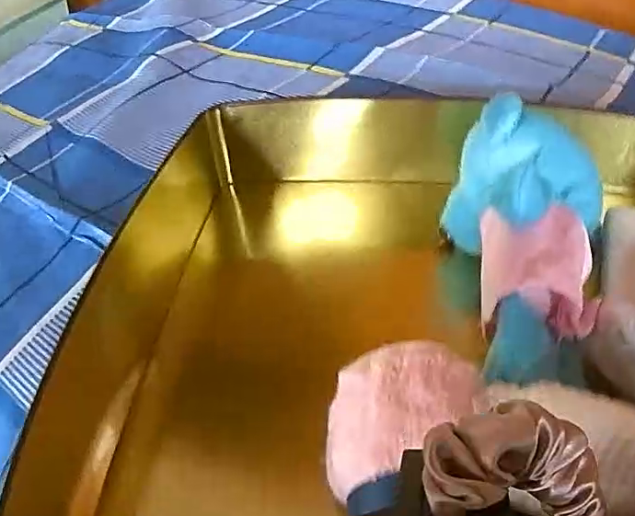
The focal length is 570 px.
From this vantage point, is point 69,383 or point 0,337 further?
point 0,337

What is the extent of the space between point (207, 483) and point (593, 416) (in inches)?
5.33

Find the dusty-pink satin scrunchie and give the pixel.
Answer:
[525,459]

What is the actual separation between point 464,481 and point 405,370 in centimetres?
7.3

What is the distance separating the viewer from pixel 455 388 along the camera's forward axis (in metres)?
0.158

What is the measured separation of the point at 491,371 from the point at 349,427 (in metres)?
0.050

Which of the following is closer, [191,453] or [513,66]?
[191,453]

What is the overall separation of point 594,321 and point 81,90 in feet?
1.445

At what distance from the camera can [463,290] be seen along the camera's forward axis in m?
0.242

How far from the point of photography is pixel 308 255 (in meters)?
0.271

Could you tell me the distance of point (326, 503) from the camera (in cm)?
18.1

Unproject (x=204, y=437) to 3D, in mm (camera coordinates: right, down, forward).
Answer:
(-45, 66, 206)

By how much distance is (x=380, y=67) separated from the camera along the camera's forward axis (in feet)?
1.325

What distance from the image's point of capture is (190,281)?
10.48 inches

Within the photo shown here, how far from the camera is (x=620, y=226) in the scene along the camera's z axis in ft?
0.764

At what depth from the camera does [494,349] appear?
17.5 centimetres

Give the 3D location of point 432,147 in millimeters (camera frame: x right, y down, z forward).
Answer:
(58, -58, 285)

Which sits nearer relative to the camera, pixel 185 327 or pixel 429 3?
pixel 185 327
